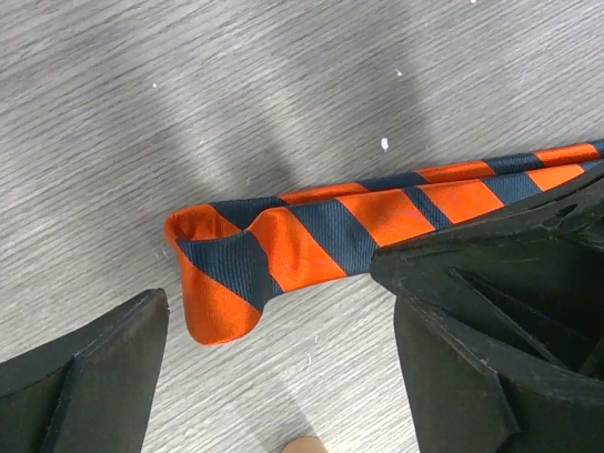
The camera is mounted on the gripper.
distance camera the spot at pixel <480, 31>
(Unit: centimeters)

21.1 cm

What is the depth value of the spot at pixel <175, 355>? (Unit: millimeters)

198 mm

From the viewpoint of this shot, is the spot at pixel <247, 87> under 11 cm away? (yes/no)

no

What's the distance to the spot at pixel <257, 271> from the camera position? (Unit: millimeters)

164 mm

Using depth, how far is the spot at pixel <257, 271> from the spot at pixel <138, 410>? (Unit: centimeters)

6.1 cm

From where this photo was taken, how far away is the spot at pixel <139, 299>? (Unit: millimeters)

133 mm

